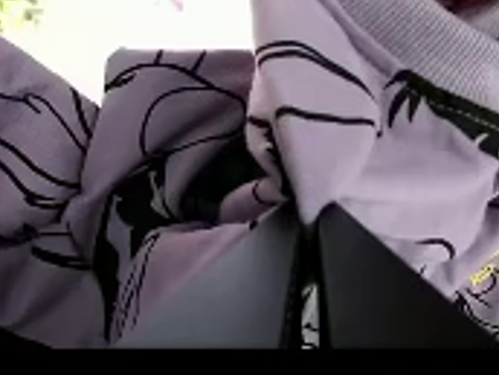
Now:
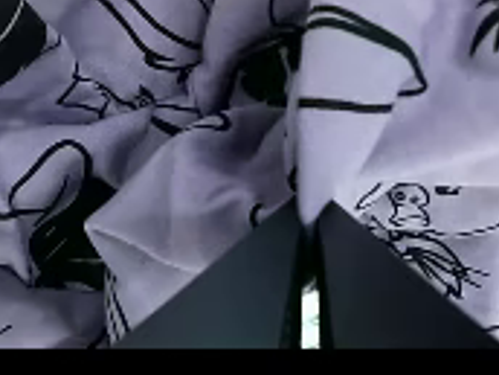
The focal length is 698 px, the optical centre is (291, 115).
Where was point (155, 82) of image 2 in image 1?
[37, 219]
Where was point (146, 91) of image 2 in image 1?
[29, 227]
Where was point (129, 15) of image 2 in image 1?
[9, 162]
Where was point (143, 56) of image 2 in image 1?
[24, 197]
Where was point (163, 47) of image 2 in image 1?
[43, 189]
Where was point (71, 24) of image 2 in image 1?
out of view
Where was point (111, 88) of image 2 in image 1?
out of view
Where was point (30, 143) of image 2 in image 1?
out of view
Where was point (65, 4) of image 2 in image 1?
out of view
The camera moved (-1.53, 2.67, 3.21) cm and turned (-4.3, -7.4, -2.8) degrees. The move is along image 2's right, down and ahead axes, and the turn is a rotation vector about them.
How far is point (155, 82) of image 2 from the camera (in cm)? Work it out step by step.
In image 1: (37, 219)
Lens distortion: small
Without the rotation = (37, 219) rotated by (4.3, 7.4, 2.8) degrees = (133, 153)
Shift in y = 153 - 82 = 71 px
Pixels from centre = 153 - 115 = 38 px
Depth = (focal length * move down - pixels from centre * move ahead) / shift = (698 * 2.67 - 38 * 3.21) / 71 = (1863.66 - 121.98) / 71 = 1741.68 / 71 = 24.5 cm
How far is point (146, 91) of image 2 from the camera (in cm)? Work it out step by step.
In image 1: (29, 227)
Lens distortion: small
Without the rotation = (29, 227) rotated by (4.3, 7.4, 2.8) degrees = (126, 160)
Shift in y = 160 - 91 = 69 px
Pixels from centre = 160 - 115 = 45 px
Depth = (focal length * move down - pixels from centre * move ahead) / shift = (698 * 2.67 - 45 * 3.21) / 69 = (1863.66 - 144.45) / 69 = 1719.21 / 69 = 24.9 cm
